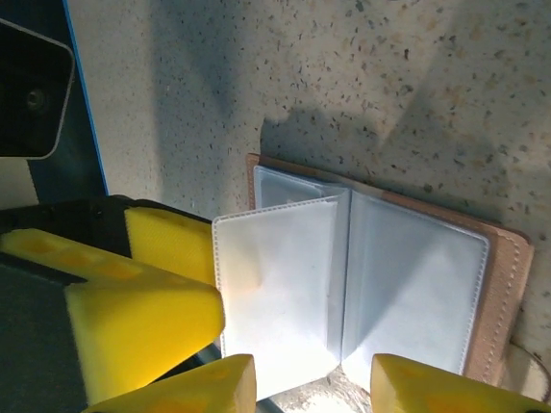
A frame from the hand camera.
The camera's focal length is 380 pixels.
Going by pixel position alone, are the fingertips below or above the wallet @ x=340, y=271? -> In the camera image, the fingertips are below the wallet @ x=340, y=271.
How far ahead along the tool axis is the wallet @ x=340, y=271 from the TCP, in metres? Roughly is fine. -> 0.08m.
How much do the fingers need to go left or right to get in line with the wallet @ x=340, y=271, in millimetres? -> Maybe 13mm to the right.
